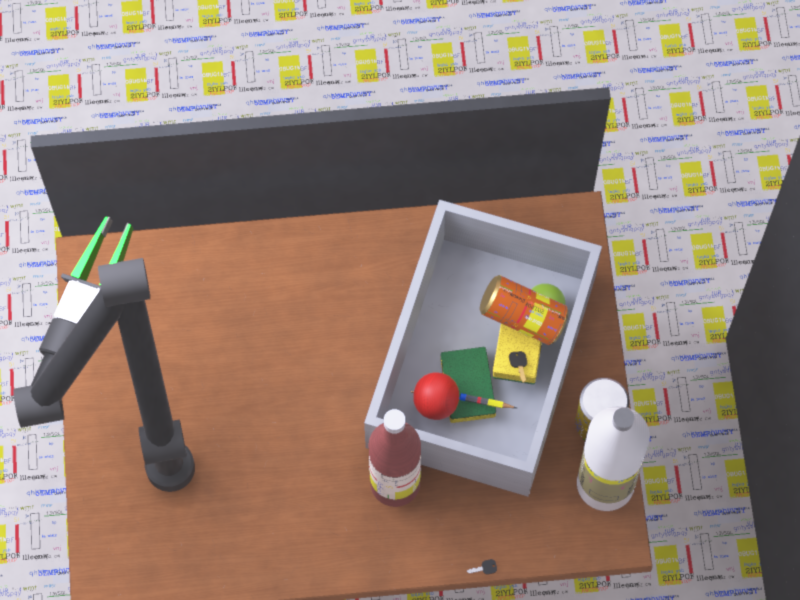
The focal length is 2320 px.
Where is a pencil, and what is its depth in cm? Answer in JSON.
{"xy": [485, 401], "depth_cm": 353.7}
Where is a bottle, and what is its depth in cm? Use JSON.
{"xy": [395, 460], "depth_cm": 333.3}
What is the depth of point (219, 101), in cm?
463.3
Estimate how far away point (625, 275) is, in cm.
449.4
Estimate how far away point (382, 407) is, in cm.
349.6
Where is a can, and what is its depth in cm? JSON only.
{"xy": [524, 310], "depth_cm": 348.3}
